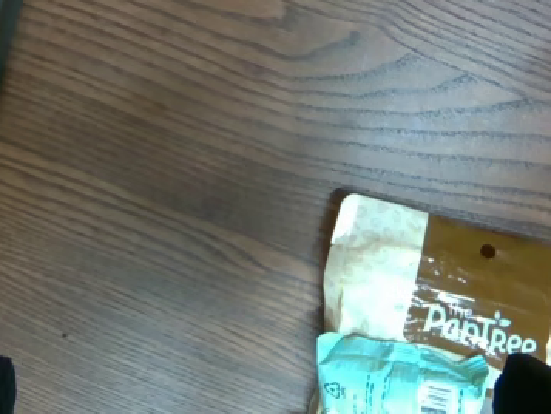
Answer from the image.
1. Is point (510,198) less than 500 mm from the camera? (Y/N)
Y
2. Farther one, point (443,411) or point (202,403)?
point (202,403)
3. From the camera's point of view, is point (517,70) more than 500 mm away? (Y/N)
N
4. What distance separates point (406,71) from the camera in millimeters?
around 260 mm
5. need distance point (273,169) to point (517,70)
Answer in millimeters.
around 134 mm
